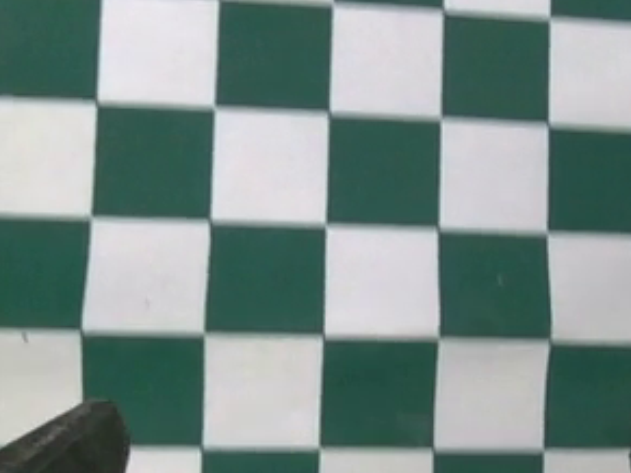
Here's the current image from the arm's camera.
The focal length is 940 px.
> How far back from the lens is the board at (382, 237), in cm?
30.9
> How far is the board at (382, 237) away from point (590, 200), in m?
0.072
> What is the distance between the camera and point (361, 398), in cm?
30.2
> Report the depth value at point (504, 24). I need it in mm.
320
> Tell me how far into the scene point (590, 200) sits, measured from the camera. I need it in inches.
12.3
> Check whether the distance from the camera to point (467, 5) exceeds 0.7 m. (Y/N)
N
